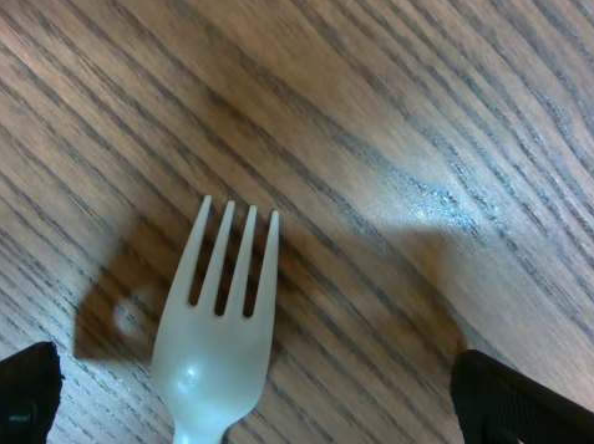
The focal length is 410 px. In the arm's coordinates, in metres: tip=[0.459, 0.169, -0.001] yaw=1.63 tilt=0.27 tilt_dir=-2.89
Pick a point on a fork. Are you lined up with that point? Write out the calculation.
Fork: at (212, 346)
Spot straight below the gripper: (255, 364)
Offset right in the image ≈ -0.011 m
Offset up in the image ≈ 0.005 m
Image right, in the arm's axes = (cos(yaw), sin(yaw)) = (cos(1.63), sin(1.63)) = (-0.059, 0.998)
Image up, in the arm's axes = (-sin(yaw), cos(yaw)) = (-0.998, -0.059)
Move = offset right × image right + offset up × image up = -0.011 × (-0.059, 0.998) + 0.005 × (-0.998, -0.059) = (-0.004, -0.011) m
Goal = tip + move = (0.459, 0.169) + (-0.004, -0.011) = (0.455, 0.158) m
Length of the move = √((-0.004)² + (-0.011)²) = 0.012 m
Lined up (within 0.02 m)? 0.012 < 0.02, so yes
